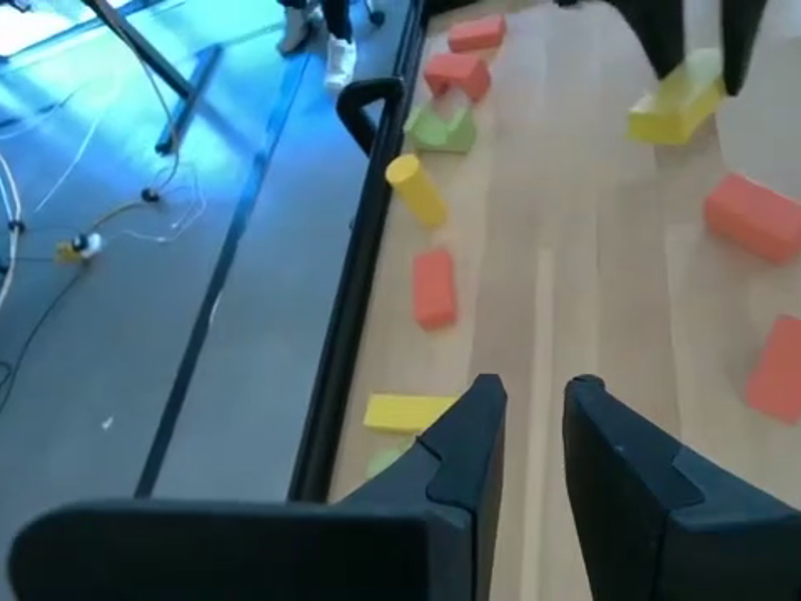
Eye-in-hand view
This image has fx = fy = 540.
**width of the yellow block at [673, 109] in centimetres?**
About 2.5 centimeters across.

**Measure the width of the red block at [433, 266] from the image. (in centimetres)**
Looks like 3.4 centimeters.

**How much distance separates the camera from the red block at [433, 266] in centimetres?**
Somewhere near 43.8 centimeters.

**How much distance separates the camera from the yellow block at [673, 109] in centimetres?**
Looks like 23.4 centimeters.

